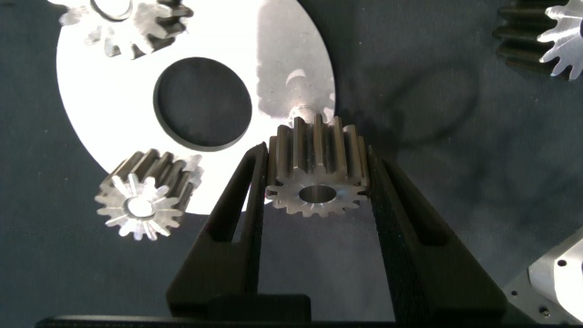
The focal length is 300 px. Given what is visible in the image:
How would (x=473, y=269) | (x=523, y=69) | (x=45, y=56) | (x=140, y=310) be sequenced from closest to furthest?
(x=473, y=269) < (x=45, y=56) < (x=523, y=69) < (x=140, y=310)

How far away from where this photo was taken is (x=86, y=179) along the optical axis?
17.7 centimetres

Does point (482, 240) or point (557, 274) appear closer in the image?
point (482, 240)

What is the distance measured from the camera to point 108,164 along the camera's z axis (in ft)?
0.540

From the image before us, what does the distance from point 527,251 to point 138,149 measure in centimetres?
29.2

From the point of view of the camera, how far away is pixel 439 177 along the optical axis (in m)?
0.194

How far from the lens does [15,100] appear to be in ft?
0.499

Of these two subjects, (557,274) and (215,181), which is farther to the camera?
(557,274)

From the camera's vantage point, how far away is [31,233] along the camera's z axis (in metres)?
0.193

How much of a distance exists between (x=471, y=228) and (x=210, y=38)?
0.217m

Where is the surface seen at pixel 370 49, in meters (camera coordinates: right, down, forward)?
(0.041, -0.059, 0.152)

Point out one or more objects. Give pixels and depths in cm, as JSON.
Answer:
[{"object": "round white plate", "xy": [272, 63], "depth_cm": 14.6}, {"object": "smaller gear", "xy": [317, 171], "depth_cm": 10.5}]

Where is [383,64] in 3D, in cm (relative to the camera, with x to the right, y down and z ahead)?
(4.9, -5.3, 15.7)

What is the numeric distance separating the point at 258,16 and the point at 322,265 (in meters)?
0.176

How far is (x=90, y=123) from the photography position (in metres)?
0.153

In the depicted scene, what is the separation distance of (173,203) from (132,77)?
0.065m

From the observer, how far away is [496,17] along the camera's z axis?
15.0cm

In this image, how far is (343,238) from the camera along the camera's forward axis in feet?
0.703
